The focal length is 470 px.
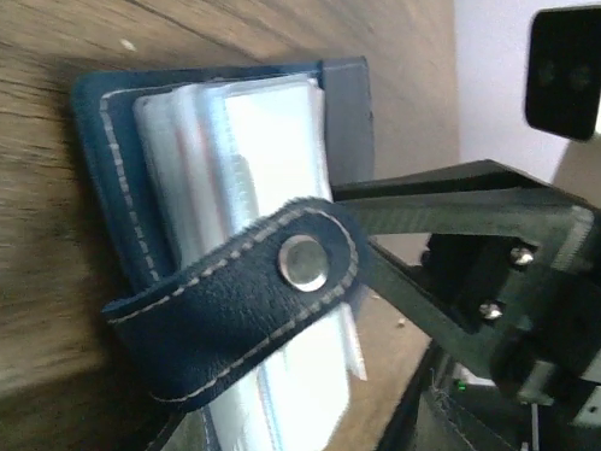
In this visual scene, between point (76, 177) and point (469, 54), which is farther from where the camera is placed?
point (469, 54)

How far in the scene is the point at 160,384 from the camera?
3.08 inches

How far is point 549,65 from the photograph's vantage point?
165 millimetres

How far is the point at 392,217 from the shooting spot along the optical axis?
147mm

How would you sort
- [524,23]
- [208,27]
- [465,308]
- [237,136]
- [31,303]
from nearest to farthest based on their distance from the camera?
1. [31,303]
2. [237,136]
3. [208,27]
4. [465,308]
5. [524,23]

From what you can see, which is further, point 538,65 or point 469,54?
point 469,54

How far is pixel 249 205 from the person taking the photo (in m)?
0.096

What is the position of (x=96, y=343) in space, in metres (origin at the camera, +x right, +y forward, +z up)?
(-0.037, 0.085, -0.022)

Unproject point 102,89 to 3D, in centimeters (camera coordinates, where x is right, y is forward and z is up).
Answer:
(-3.4, 8.3, 2.3)

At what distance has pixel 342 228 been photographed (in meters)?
0.082

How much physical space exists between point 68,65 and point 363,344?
0.185 meters

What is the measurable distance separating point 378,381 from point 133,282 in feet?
0.648

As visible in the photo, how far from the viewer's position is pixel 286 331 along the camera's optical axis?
80 mm

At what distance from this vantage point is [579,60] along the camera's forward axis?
0.152 meters

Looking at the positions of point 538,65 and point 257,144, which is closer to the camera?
point 257,144

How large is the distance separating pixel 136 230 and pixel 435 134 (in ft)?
1.394

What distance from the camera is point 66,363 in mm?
79

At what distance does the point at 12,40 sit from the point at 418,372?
1.139 feet

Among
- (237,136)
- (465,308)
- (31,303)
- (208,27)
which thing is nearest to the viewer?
(31,303)

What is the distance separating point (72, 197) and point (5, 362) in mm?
29

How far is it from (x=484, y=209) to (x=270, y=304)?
0.092m

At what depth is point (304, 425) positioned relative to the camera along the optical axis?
0.112 metres

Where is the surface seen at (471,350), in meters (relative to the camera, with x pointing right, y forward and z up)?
(0.058, 0.158, -0.043)
